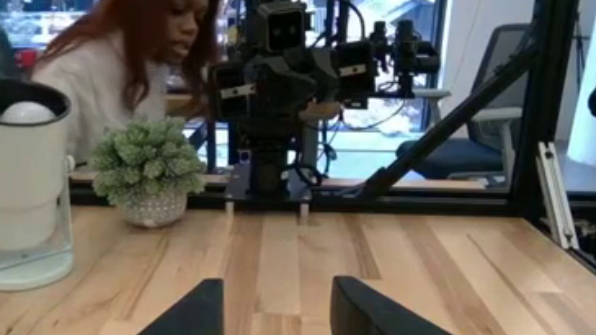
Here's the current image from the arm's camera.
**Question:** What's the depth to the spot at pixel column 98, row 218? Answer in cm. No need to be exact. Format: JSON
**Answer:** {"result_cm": 72}

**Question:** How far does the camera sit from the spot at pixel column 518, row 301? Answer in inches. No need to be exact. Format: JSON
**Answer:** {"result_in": 21}

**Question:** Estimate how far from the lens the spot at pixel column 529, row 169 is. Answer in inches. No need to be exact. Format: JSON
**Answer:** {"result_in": 31}

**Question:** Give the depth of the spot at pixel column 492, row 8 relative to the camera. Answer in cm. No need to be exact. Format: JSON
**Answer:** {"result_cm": 411}

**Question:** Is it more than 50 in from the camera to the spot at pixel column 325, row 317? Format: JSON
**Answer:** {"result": false}

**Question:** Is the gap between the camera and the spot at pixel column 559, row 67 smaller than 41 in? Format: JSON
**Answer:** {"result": true}

